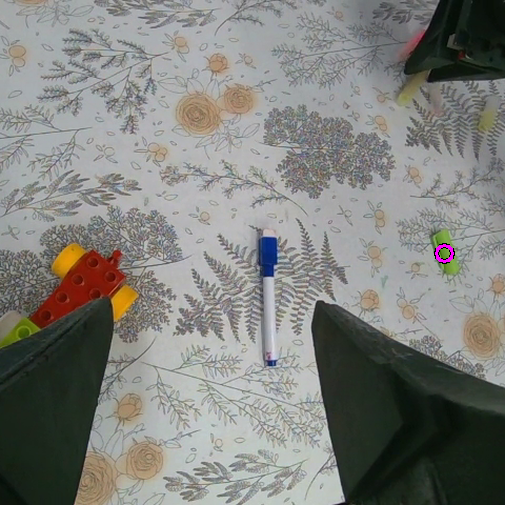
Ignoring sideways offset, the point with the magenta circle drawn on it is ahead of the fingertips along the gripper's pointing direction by 187 mm.
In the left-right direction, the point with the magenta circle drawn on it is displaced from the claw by 211 mm right.
